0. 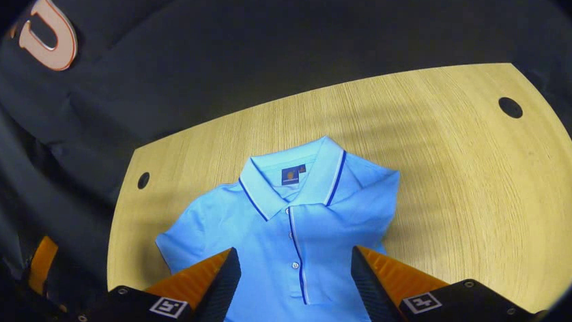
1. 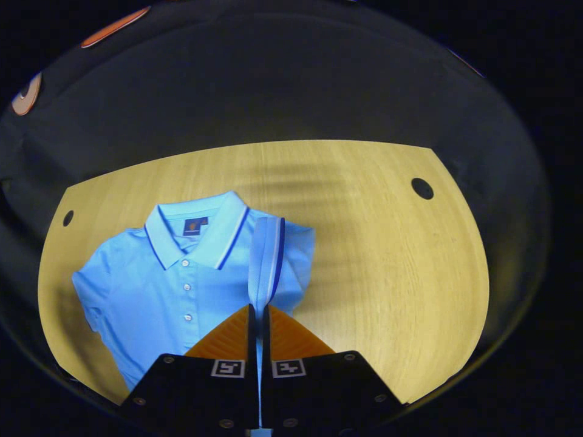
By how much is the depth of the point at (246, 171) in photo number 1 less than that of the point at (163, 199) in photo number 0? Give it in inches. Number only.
3.7
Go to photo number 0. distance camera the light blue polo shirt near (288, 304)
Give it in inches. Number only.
8.8
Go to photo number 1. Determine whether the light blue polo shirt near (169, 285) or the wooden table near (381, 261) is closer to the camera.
light blue polo shirt
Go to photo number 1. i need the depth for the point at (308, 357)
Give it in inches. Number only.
2.8
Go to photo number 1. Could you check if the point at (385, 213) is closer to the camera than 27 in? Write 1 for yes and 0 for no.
1
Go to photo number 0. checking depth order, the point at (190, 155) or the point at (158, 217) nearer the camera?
point at (158, 217)
